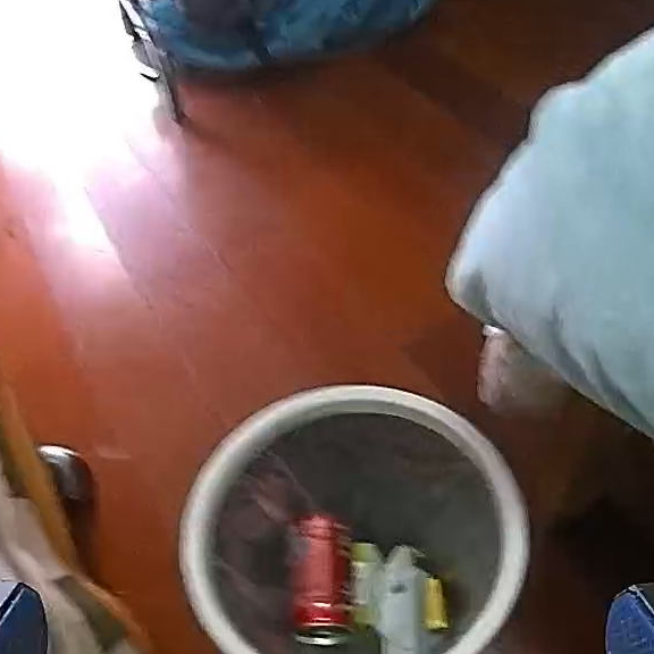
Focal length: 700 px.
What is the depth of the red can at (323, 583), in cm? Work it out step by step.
True size ≈ 11.8 cm
Endpoints: (323, 514), (323, 644)
Apparent size = 644 - 514 = 130 px
Distance from the camera = focal length × true size / apparent size = 700 × 11.8 / 130 = 63.5 cm
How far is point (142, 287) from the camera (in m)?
1.02
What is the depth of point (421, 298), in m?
0.94
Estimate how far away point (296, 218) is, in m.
1.05
